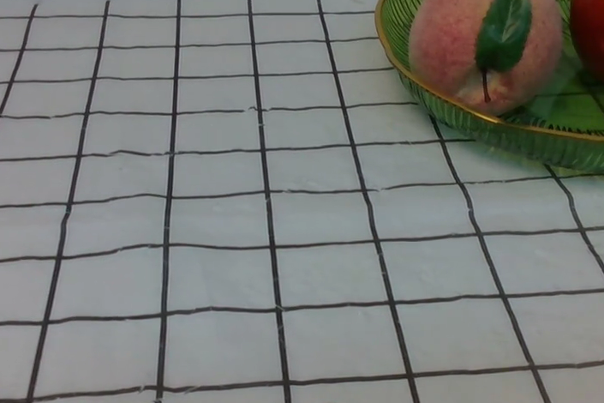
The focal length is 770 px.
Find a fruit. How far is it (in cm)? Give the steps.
Pixel: (488, 19)
Edge pixels: (423, 0), (555, 66)
Apparent size = √((555 − 423)² + (66 − 0)²) = 148 px
Actual size ≈ 7.5 cm
Depth = focal length × actual size ÷ apparent size = 770 × 7.5 ÷ 148 = 39.0 cm
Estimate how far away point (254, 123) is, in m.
0.41
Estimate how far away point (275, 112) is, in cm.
42.1
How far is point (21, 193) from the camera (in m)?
0.37
